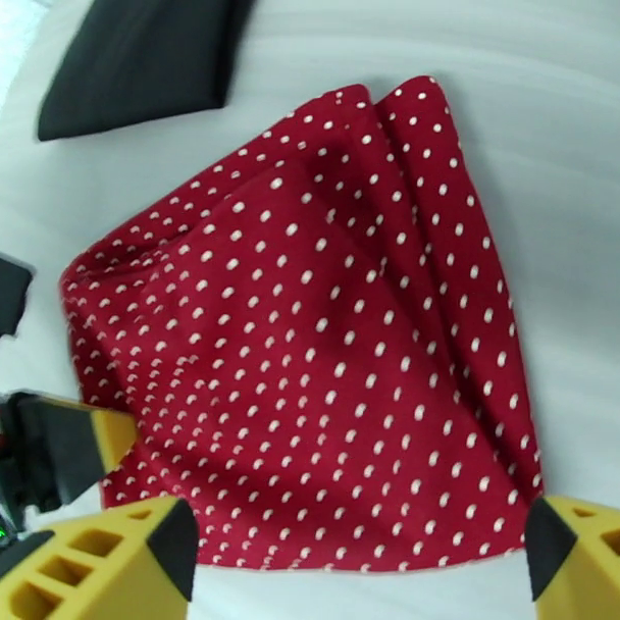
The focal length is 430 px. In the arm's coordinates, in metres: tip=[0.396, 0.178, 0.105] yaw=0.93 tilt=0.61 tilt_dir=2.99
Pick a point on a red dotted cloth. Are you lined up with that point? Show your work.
Red dotted cloth: at (310, 347)
Spot straight below the gripper: (437, 445)
Gap right in the picture ≈ -0.053 m
Gap up in the picture ≈ 0.041 m
Picture right, in the arm's axes = (cos(yaw), sin(yaw)) = (cos(0.93), sin(0.93)) = (0.598, 0.802)
Picture up, in the arm's axes = (-sin(yaw), cos(yaw)) = (-0.802, 0.598)
Move = gap right × picture right + gap up × picture up = -0.053 × (0.598, 0.802) + 0.041 × (-0.802, 0.598) = (-0.065, -0.018) m
Target = tip + move = (0.396, 0.178) + (-0.065, -0.018) = (0.331, 0.160) m
Distance to move = √((-0.065)² + (-0.018)²) = 0.067 m
Lined up (within 0.02 m)? 0.067 ≥ 0.02, so no
